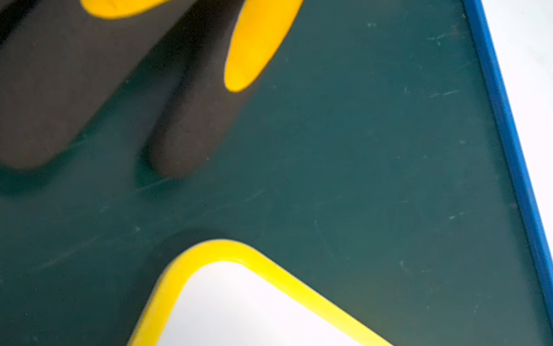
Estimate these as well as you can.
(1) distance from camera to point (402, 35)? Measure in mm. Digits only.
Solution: 191
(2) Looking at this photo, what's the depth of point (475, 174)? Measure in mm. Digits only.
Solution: 194
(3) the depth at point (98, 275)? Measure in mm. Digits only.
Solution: 107
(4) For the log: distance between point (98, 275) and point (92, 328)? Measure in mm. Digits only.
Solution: 12
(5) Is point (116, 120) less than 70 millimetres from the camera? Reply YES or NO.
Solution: NO.
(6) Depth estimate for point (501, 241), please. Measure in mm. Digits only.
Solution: 192
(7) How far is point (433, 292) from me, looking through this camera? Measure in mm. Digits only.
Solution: 164
